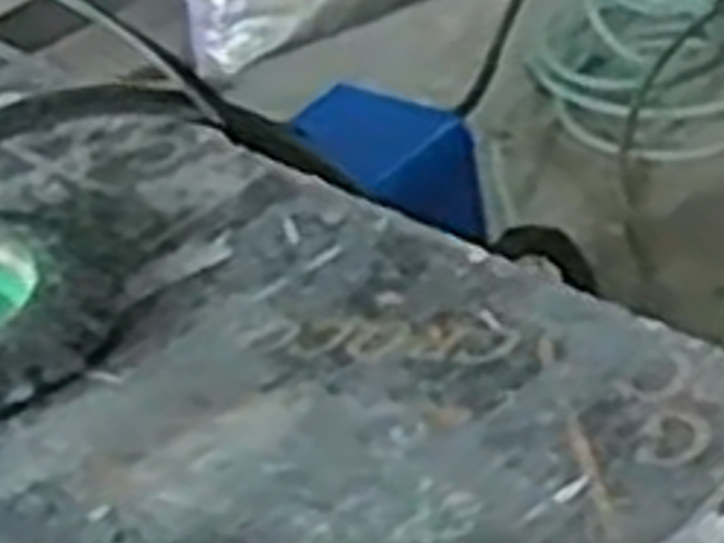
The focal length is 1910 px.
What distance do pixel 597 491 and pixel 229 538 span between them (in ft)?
0.27

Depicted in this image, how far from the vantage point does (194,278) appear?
0.52 meters

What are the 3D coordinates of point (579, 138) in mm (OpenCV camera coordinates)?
(227, -139, 1990)

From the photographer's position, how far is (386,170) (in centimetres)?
145.2

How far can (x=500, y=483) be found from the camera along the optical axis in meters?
0.43

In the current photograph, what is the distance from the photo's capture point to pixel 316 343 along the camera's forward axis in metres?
0.49

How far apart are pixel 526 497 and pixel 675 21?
5.857 ft

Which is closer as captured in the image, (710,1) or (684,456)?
(684,456)

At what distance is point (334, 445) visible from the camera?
453 mm

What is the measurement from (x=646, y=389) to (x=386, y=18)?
6.192 feet

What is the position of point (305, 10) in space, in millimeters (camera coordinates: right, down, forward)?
(-66, -310, 2292)

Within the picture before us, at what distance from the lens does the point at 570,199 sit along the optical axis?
6.156 ft

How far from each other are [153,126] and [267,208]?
67mm

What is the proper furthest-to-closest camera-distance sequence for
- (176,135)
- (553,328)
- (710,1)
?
(710,1), (176,135), (553,328)

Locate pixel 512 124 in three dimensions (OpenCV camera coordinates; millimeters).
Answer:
(160, -157, 2026)

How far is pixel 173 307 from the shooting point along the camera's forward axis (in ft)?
1.68

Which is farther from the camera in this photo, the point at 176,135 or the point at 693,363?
the point at 176,135

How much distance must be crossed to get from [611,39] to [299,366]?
5.575 ft

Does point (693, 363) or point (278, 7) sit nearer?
point (693, 363)

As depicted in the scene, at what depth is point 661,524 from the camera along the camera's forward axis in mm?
408

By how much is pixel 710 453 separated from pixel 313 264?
0.14 meters

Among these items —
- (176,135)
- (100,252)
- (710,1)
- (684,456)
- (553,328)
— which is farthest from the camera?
(710,1)

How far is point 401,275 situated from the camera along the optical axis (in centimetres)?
50.6
